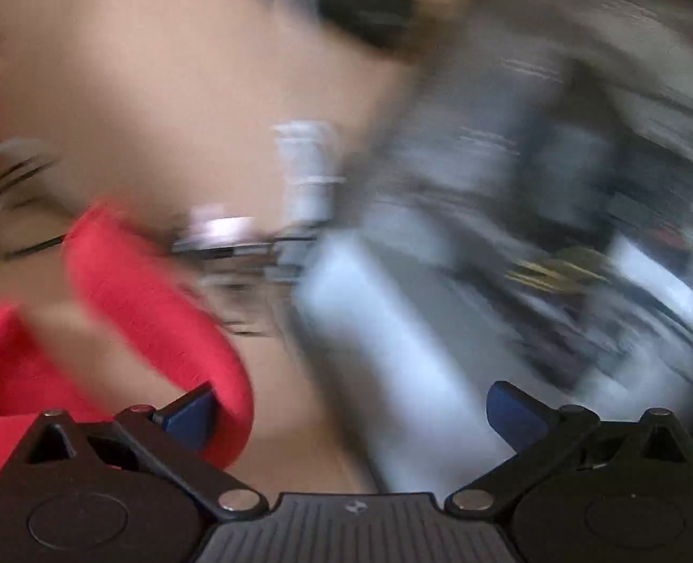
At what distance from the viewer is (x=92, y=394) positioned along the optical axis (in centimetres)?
22.4

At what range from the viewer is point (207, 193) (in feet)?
1.228

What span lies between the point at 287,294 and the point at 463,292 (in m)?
0.207

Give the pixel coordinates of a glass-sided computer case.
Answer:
[563, 196]

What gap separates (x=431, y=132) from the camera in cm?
28.4

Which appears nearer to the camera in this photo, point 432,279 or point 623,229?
point 623,229

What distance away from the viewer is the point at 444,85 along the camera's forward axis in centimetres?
28.1

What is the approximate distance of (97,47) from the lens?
0.263 meters

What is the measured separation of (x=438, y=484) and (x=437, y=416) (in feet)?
0.129

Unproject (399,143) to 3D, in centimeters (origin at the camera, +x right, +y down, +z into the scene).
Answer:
(4.2, -11.0, 31.1)

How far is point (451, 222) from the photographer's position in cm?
25.0

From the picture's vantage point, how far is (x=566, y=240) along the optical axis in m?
0.181

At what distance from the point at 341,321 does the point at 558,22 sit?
0.895 feet

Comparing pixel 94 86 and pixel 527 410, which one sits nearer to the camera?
pixel 527 410

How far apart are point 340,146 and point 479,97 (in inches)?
6.87

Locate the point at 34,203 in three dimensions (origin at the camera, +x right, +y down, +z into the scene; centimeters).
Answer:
(-30.2, -7.8, 30.1)

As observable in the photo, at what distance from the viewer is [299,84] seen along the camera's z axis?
348mm
